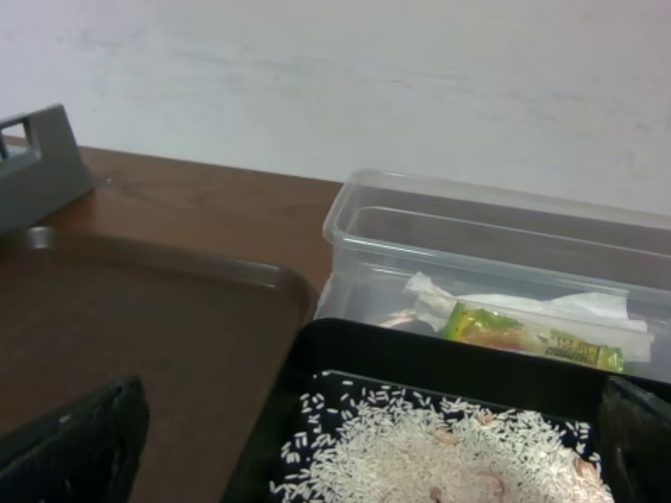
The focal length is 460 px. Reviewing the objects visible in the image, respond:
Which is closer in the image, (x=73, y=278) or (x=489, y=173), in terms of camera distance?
(x=73, y=278)

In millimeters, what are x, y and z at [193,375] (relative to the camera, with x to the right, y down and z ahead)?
(-96, 84, 314)

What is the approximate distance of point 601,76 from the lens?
0.505 meters

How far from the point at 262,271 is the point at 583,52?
436mm

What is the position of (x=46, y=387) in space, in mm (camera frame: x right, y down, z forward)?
(-181, 86, 296)

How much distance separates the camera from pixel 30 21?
1.923ft

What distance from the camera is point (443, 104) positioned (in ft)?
1.810

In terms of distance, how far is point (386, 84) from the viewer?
55.2 cm

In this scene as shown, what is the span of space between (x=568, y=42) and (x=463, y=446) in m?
0.459

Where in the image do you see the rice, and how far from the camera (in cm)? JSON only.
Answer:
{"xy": [453, 454], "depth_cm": 27.0}

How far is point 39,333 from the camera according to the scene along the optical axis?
1.103 ft

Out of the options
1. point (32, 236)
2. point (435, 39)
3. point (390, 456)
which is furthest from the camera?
point (435, 39)

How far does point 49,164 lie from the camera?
482 mm

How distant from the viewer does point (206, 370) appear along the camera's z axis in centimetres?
31.7

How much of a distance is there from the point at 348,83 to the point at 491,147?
7.78 inches

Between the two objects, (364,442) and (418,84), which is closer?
(364,442)

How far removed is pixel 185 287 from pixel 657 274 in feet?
1.338

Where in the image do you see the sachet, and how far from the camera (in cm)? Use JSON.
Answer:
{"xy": [530, 336], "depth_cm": 33.4}

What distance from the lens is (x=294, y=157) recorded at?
61.9cm
